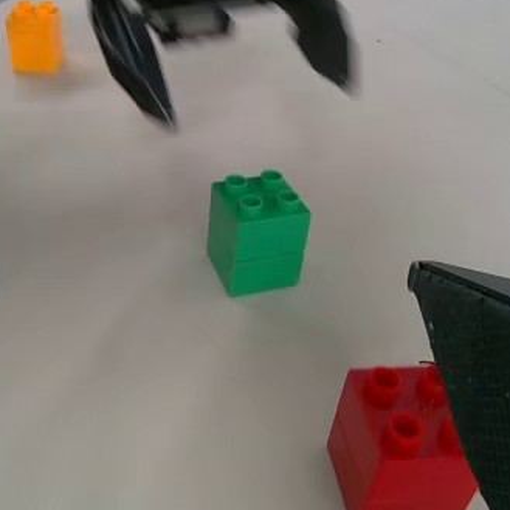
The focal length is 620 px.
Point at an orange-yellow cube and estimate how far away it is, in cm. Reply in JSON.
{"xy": [33, 36], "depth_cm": 40.6}
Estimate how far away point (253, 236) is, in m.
0.234
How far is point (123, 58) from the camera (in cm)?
25.8
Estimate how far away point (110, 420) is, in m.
0.200
